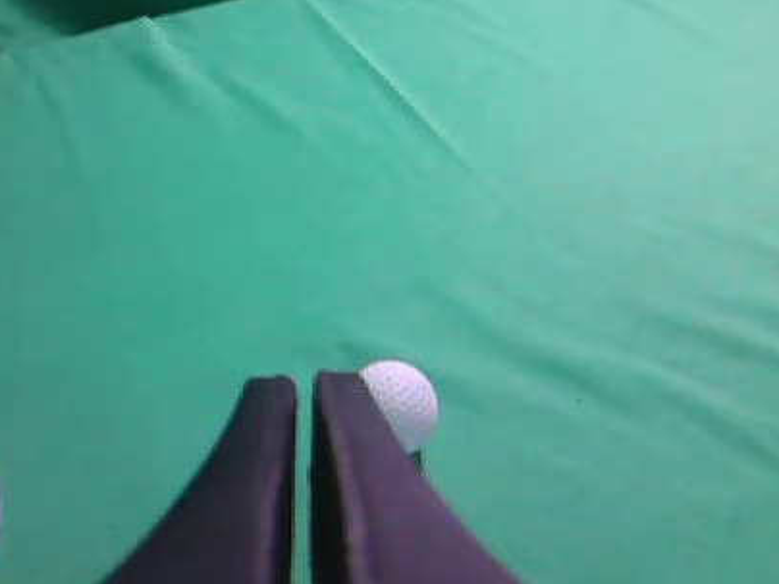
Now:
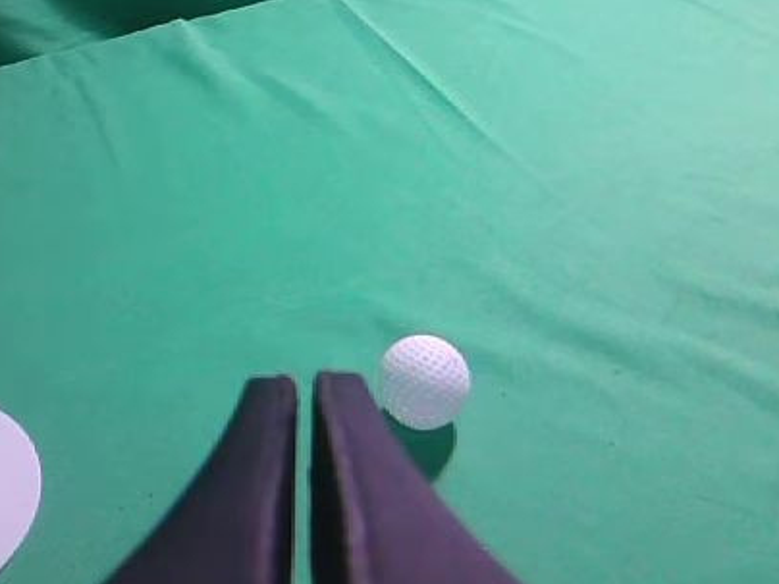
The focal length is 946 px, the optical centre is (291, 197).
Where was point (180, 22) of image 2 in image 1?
[144, 20]
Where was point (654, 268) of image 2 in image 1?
[617, 293]
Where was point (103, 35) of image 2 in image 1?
[65, 32]
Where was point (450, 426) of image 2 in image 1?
[417, 454]
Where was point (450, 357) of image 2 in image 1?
[419, 383]
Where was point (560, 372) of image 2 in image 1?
[524, 400]
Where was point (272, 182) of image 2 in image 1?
[238, 193]
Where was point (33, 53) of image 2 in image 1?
out of view
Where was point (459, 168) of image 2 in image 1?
[426, 183]
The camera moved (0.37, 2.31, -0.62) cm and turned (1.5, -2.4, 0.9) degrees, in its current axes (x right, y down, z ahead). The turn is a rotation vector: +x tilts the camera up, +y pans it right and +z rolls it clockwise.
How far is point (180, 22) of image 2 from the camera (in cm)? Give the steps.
Same point in image 1: (144, 20)
Lens distortion: small
Corrected for the turn = (144, 20) rotated by (-1.5, 2.4, -0.9) degrees = (182, 48)
Disparity in y = 48 - 22 = 26 px
Pixels from centre = 48 - 197 = -149 px
Depth = (focal length · move down - pixels from centre · move ahead) / disparity = (946 · 2.31 - (-149) · (-0.62)) / 26 = (2185.26 - 92.38) / 26 = 2092.88 / 26 = 80.5 cm
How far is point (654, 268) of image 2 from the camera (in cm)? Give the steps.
Same point in image 1: (617, 293)
Lens distortion: small
Corrected for the turn = (617, 293) rotated by (-1.5, 2.4, -0.9) degrees = (665, 314)
Disparity in y = 314 - 268 = 46 px
Pixels from centre = 314 - 197 = 117 px
Depth = (focal length · move down - pixels from centre · move ahead) / disparity = (946 · 2.31 - 117 · (-0.62)) / 46 = (2185.26 - (-72.54)) / 46 = 2257.8 / 46 = 49.1 cm
